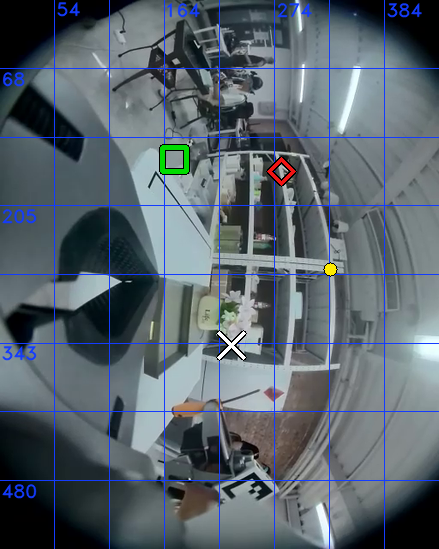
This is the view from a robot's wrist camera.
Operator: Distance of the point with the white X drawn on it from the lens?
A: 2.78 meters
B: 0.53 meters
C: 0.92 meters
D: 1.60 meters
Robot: D
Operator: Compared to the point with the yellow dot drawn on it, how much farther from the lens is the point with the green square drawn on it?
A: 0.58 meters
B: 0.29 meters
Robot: B
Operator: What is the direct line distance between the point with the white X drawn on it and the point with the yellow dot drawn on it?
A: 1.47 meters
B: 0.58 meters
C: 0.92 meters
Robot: A
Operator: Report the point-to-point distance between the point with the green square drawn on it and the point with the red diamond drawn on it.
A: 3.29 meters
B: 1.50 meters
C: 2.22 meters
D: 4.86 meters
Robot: B
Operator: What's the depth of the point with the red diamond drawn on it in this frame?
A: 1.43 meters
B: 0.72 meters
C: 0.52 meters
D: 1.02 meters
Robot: A
